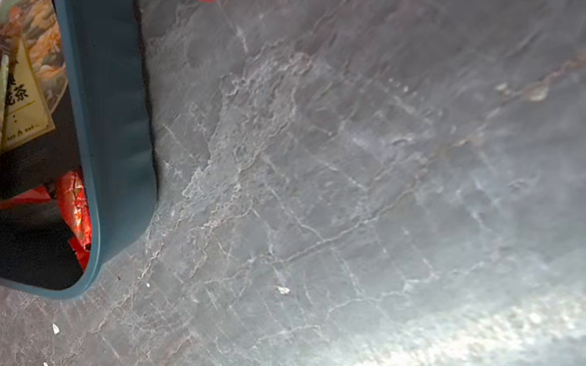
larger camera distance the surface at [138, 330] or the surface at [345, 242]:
The surface at [138, 330]
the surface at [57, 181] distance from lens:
20.8 centimeters
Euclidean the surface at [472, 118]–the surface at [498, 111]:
0.7 centimeters
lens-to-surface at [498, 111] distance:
18.3 centimeters
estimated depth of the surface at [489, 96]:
18.3 centimeters
